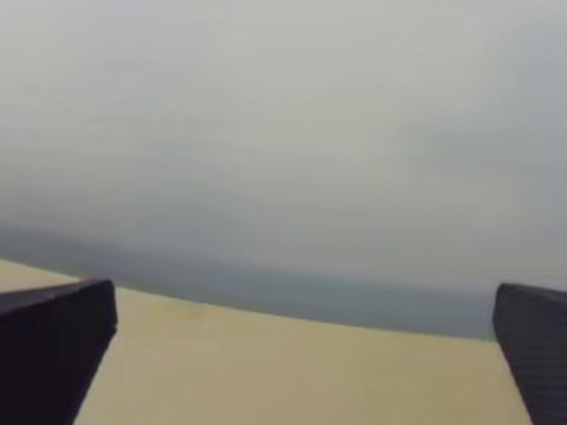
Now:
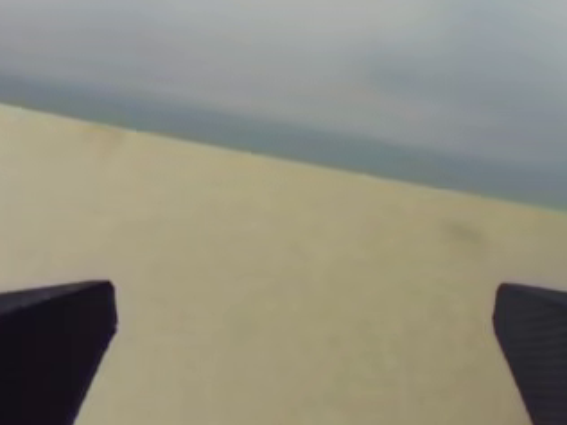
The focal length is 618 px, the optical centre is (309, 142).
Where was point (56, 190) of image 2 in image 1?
[142, 368]
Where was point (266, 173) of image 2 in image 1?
[339, 346]
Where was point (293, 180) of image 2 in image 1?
[364, 352]
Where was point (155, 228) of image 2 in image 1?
[238, 404]
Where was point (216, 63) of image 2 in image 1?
[284, 234]
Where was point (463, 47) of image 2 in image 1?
[517, 209]
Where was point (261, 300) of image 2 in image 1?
out of view
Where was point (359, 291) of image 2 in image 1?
out of view
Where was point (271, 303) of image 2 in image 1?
out of view
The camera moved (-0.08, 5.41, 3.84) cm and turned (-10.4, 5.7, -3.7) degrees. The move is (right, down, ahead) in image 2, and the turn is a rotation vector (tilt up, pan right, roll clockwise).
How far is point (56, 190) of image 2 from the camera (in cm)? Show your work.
Match in image 1: (142, 368)
Lens distortion: too large to triangulate
Depth by eye ≈ 46.5 cm
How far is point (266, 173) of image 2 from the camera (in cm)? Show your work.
Match in image 1: (339, 346)
Lens distortion: too large to triangulate
Depth by eye ≈ 48.2 cm
